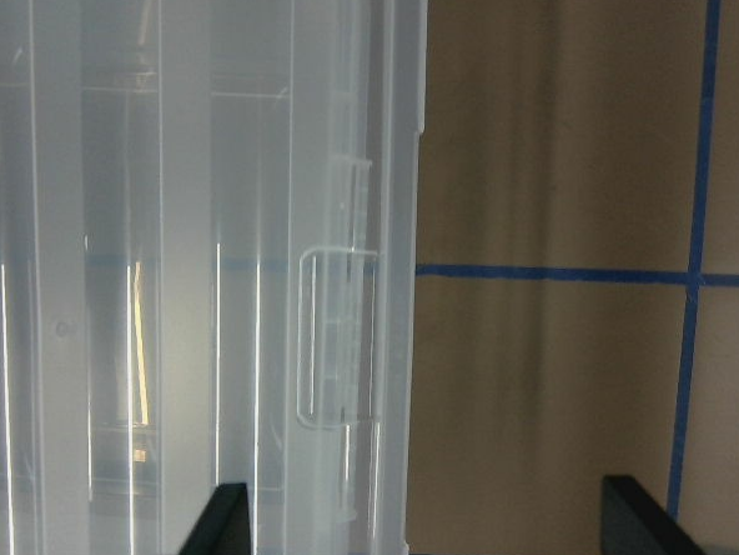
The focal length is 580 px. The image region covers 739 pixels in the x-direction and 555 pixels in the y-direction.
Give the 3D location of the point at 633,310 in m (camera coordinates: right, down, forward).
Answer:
(0.207, 0.026, 0.453)

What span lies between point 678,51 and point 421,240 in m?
0.240

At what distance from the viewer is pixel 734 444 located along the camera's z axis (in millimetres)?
461

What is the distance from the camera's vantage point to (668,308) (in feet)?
1.483

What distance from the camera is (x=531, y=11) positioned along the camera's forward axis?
433mm

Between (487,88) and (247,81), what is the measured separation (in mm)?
179

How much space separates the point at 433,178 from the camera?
0.445 meters

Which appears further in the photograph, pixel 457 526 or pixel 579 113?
pixel 457 526

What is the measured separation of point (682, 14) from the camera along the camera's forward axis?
16.99 inches

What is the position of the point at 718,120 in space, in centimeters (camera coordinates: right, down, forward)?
(26.6, -12.0, 43.8)

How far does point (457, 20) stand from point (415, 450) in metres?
0.334

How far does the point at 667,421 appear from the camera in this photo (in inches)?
18.12

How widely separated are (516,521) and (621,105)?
339mm

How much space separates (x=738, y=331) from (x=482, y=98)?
27.3cm

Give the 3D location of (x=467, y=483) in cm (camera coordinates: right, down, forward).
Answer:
(7.9, 16.6, 46.7)

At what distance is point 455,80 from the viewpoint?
43.9cm

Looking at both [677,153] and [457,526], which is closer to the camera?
[677,153]

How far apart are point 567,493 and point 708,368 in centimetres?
15.0

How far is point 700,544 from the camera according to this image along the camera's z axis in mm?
469

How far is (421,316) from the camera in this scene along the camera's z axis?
456 millimetres
